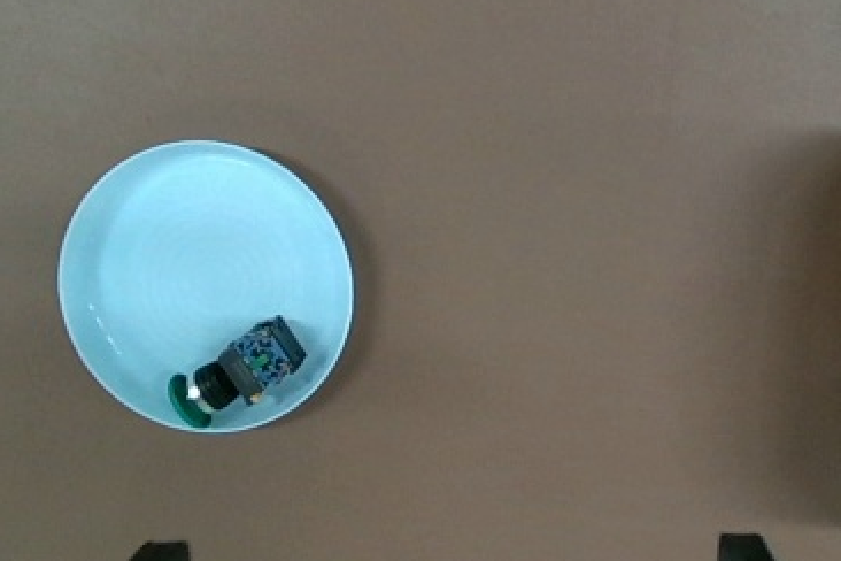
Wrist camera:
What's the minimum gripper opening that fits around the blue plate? Roughly 18.8 cm.
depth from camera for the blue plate Roughly 56.2 cm.
